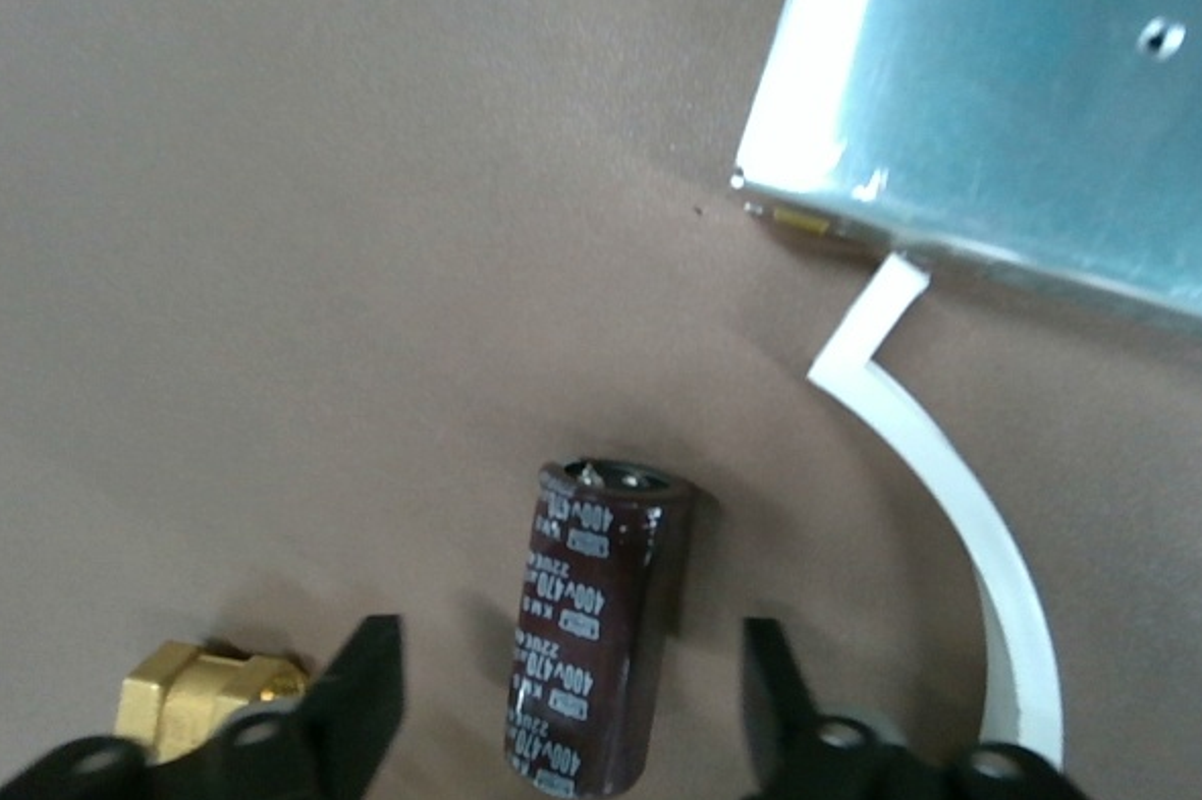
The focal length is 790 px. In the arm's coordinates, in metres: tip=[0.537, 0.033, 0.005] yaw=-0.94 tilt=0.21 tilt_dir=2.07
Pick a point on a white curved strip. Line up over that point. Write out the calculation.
White curved strip: pixel (1023, 687)
Spot straight below the gripper: (570, 677)
Offset right in the image ≈ 0.084 m
Offset up in the image ≈ 0.010 m
Image right, in the arm's axes = (cos(yaw), sin(yaw)) = (cos(-0.94), sin(-0.94)) = (0.590, -0.808)
Image up, in the arm's axes = (-sin(yaw), cos(yaw)) = (0.808, 0.590)
Move = offset right × image right + offset up × image up = 0.084 × (0.590, -0.808) + 0.010 × (0.808, 0.590) = (0.058, -0.062) m
Goal = tip + move = (0.537, 0.033) + (0.058, -0.062) = (0.595, -0.029) m
Length of the move = √(0.058² + (-0.062)²) = 0.085 m
Already lined up (within 0.02 m)? 0.085 ≥ 0.02, so no
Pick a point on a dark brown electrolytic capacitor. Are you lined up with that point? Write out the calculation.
Dark brown electrolytic capacitor: pixel (606, 558)
Spot straight below the gripper: (570, 677)
Offset right in the image ≈ 0.011 m
Offset up in the image ≈ 0.030 m
Image right, in the arm's axes = (cos(yaw), sin(yaw)) = (cos(-0.94), sin(-0.94)) = (0.590, -0.808)
Image up, in the arm's axes = (-sin(yaw), cos(yaw)) = (0.808, 0.590)
Move = offset right × image right + offset up × image up = 0.011 × (0.590, -0.808) + 0.030 × (0.808, 0.590) = (0.031, 0.009) m
Goal = tip + move = (0.537, 0.033) + (0.031, 0.009) = (0.568, 0.042) m
Length of the move = √(0.031² + 0.009²) = 0.032 m
Lined up (within 0.02 m)? 0.032 ≥ 0.02, so no
